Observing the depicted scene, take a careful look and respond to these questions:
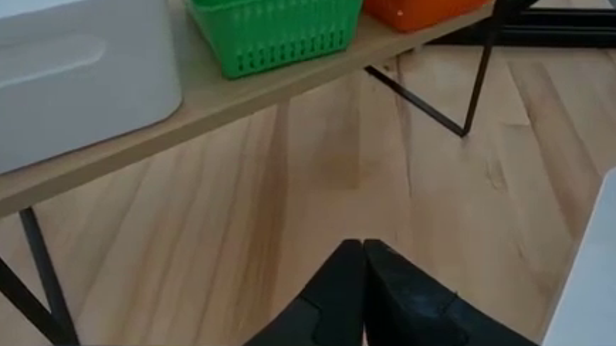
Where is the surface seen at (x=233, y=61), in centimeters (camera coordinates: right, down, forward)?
(-4.4, -6.7, 28.0)

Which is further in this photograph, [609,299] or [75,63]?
[609,299]

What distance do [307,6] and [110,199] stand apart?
0.884ft

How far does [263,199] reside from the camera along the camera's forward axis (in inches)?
16.64

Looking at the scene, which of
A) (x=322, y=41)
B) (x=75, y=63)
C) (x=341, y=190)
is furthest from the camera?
(x=341, y=190)

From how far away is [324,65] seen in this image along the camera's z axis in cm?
30.7

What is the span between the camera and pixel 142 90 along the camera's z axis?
0.816 ft

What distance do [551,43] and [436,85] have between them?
192 millimetres

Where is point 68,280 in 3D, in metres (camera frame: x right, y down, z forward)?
(-0.190, 0.085, 0.370)

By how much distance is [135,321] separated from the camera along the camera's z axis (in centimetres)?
34.2

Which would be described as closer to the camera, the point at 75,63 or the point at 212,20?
the point at 75,63

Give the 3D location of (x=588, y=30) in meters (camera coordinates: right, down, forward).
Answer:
(0.376, -0.191, 0.601)

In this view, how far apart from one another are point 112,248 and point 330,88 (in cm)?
29.2

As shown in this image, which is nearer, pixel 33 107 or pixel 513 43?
pixel 33 107

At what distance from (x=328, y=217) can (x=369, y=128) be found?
0.428 feet

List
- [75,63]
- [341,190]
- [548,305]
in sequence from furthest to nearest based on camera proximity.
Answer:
[341,190], [548,305], [75,63]

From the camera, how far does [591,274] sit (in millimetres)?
343

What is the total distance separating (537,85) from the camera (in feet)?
1.754

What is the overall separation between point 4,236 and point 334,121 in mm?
326

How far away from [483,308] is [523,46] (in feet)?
1.336

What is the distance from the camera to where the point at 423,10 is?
12.94 inches

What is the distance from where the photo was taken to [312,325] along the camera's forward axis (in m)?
0.065

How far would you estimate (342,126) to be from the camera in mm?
492
